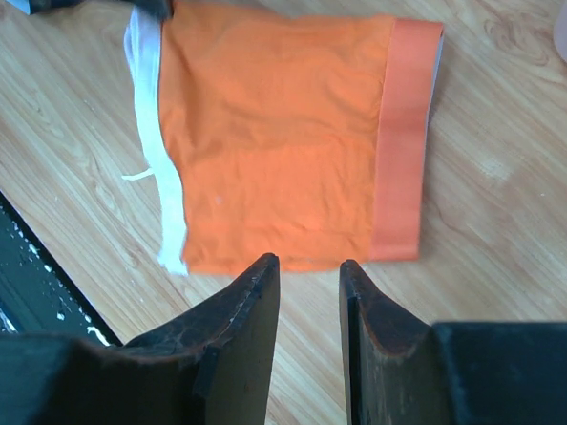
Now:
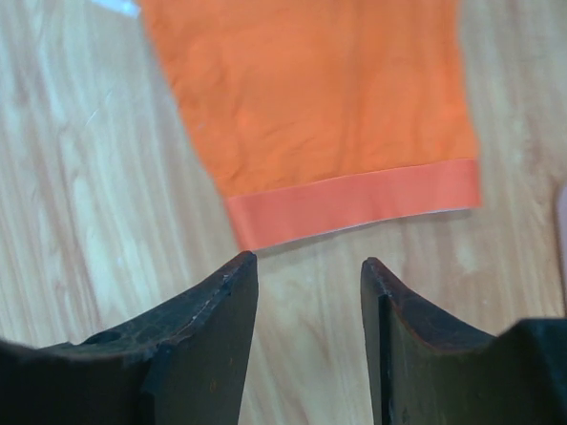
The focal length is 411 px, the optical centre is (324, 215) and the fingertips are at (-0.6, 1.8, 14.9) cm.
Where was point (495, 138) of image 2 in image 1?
[454, 45]
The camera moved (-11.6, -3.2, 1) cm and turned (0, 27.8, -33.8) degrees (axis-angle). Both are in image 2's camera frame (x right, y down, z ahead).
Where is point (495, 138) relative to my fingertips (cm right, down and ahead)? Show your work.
In image 1: (454, 45)
Lens distortion: small
Without the rotation = (454, 45) rotated by (0, -27.8, 33.8) degrees = (328, 96)
Parallax in x = 328 − 495 = -167 px
Pixels from centre = 328 − 324 = 4 px
Depth = (focal length × move right − pixels from centre × move ahead) / parallax = (411 × (-11.6) − 4 × 1) / (-167) = (-4767.6 − 4) / (-167) = -4771.6 / (-167) = 28.6 cm
Right of the camera = (x − centre x) × depth / focal length = (495 − 324) × 28.6 / 411 = 11.9 cm
Down from the camera = (y − centre y) × depth / focal length = (138 − 215) × 28.6 / 411 = -5.4 cm
Offset = (right, down, depth) − fingertips = (11.9, -5.4, 28.6) − (-0.6, 1.8, 14.9) = (12.5, -7.2, 13.7) cm
Between the fingers? no
